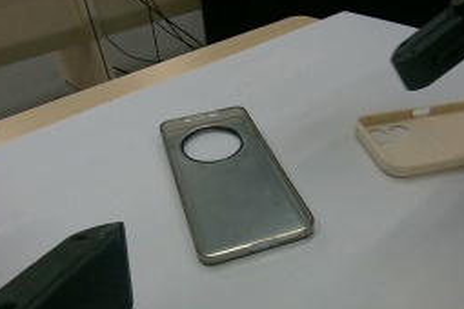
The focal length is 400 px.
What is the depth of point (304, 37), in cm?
53.9
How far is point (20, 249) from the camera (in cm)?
25.8
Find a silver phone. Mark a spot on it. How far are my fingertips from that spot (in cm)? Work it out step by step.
Where the fingertips would meet: at (309, 235), depth ≈ 11.4 cm
Silver phone: at (248, 213), depth ≈ 27.9 cm
Forward = object depth - fingertip depth = 27.9 - 11.4 = 16.5 cm
Right of the fingertips ≈ -2.9 cm
Down from the fingertips ≈ -0.5 cm
Straight-line distance = sqrt(forward^2 + right^2 + down^2) = sqrt(16.5^2 + (-2.9)^2 + (-0.5)^2) = 16.8 cm
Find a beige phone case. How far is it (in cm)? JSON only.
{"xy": [441, 137], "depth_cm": 34.1}
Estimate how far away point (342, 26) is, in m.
0.563
